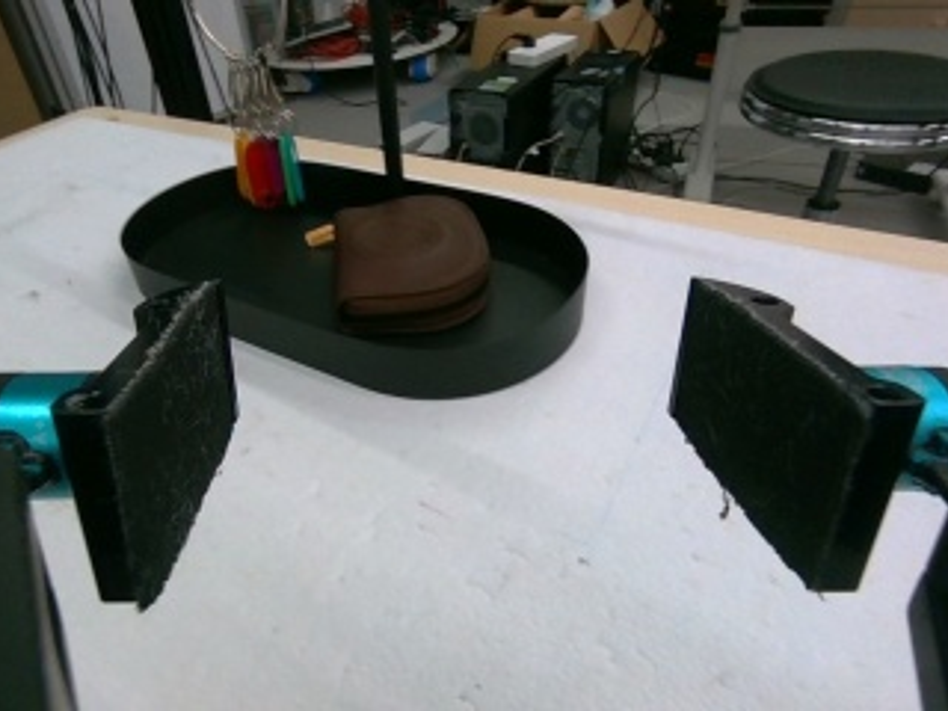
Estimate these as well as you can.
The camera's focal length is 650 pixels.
- Does the brown pouch located at (413, 265) measure less than 40 millimetres from side to side?
- nope
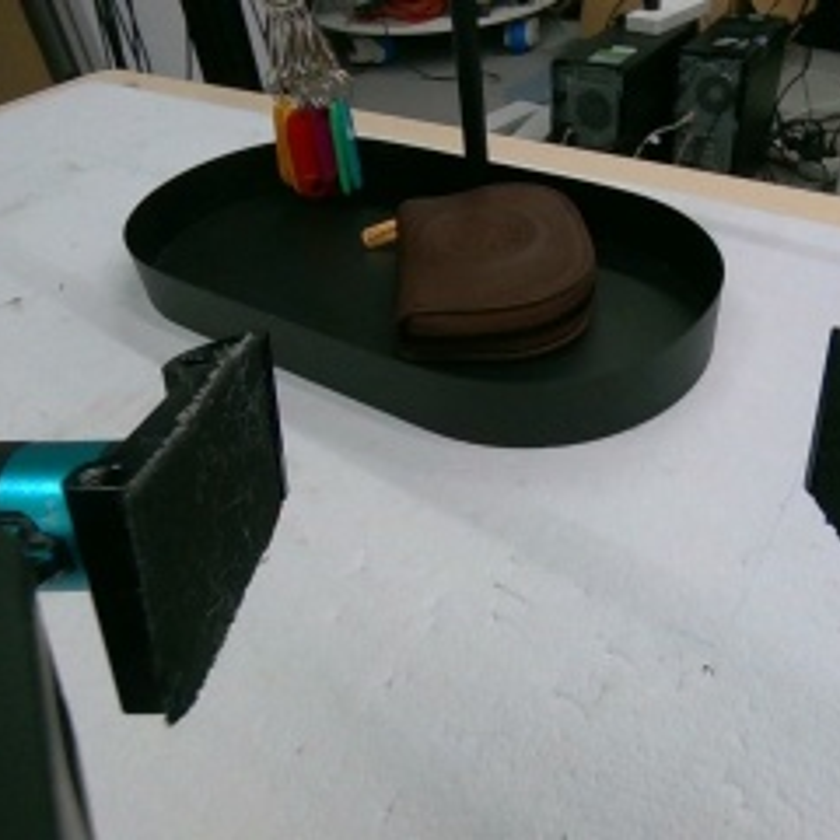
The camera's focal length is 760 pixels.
- Does the pouch located at (498, 271) measure less than 200 millimetres from side to side?
- yep
